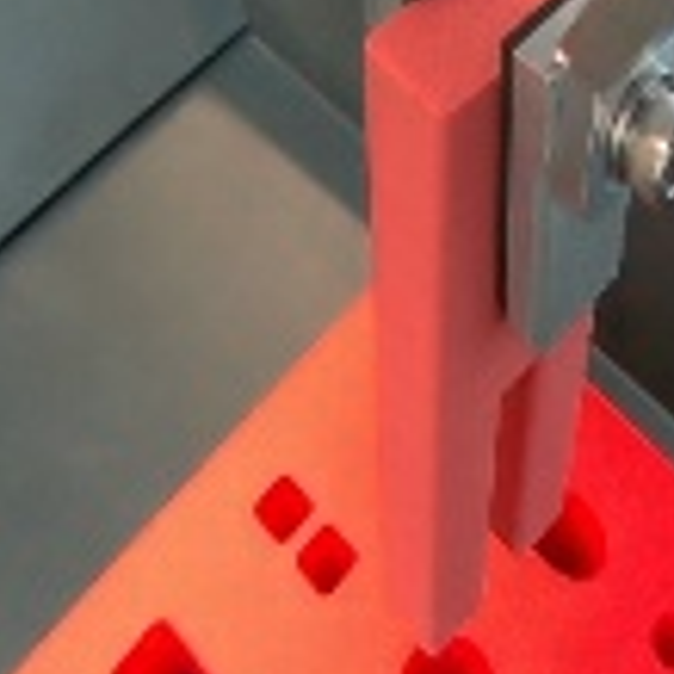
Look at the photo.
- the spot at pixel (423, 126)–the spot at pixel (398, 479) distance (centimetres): 5.6
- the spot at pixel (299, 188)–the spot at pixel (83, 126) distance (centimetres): 11.8
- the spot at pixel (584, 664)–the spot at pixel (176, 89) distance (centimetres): 34.3
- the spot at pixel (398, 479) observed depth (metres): 0.164
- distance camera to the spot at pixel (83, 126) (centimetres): 53.9
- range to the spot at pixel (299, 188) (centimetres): 52.5
